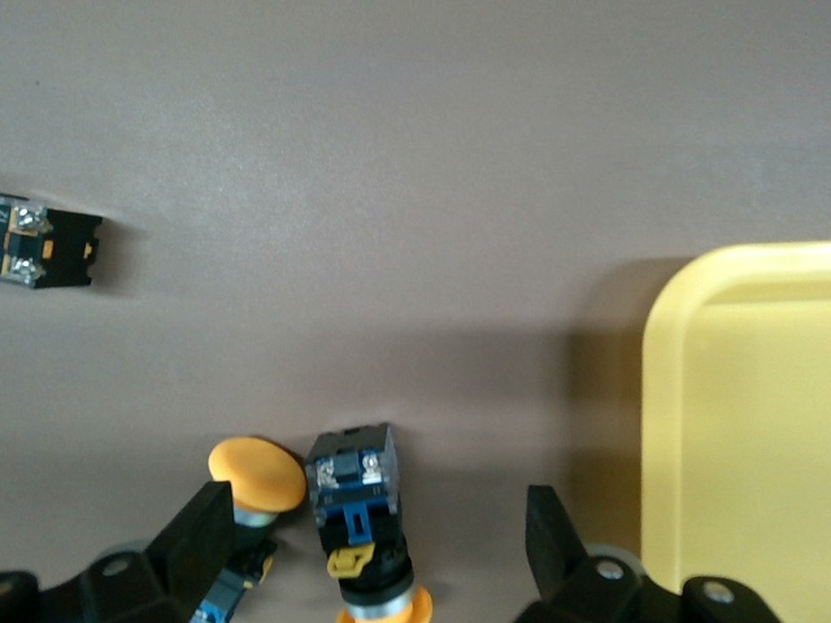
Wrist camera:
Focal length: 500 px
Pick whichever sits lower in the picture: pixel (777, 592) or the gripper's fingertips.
Pixel (777, 592) is lower in the picture.
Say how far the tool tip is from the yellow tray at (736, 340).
I estimate 15.7 centimeters.
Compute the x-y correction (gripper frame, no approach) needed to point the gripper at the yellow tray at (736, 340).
Shift 14.3 centimeters right and 4.3 centimeters up.
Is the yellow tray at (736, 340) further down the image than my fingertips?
No.
